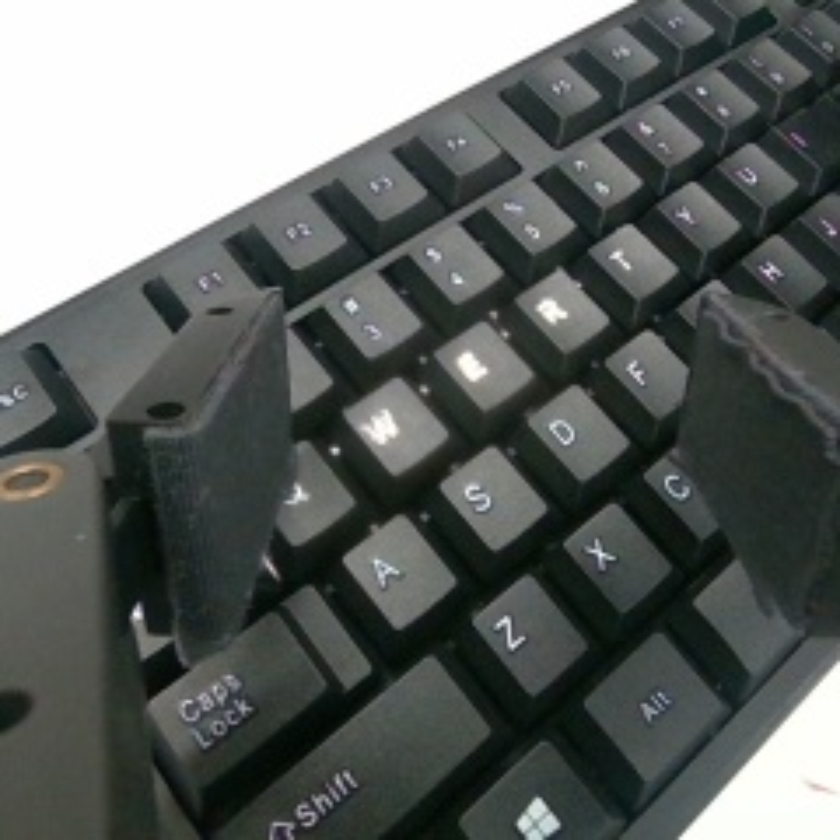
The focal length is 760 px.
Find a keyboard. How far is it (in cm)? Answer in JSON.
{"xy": [512, 670], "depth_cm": 11.0}
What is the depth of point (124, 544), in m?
0.072
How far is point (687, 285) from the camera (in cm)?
14.6
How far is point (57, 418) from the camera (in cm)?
11.9
